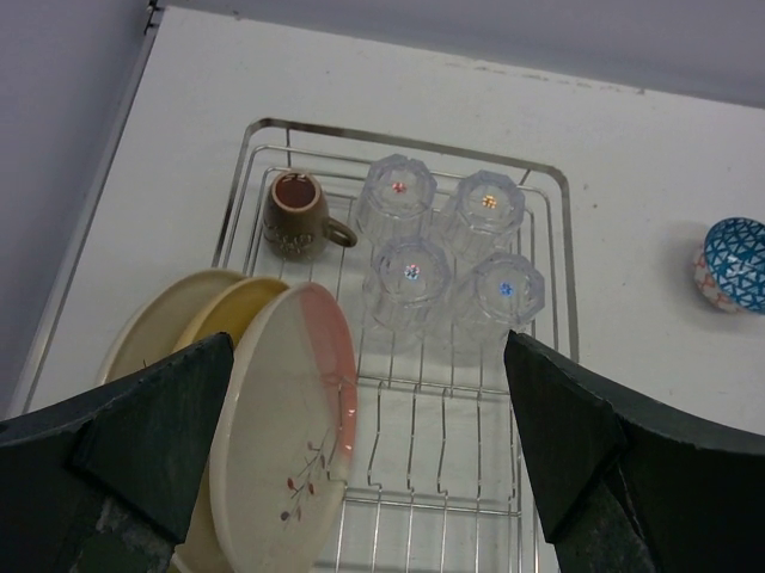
Horizontally, the dish rack at (439, 500) falls on this side of the gripper in the photo: right
Sideways direction for the brown mug to reach alignment with the gripper, in image terms: right.
The brown mug is the target; the vertical direction the dish rack at (439, 500) needs to travel in the image is up.
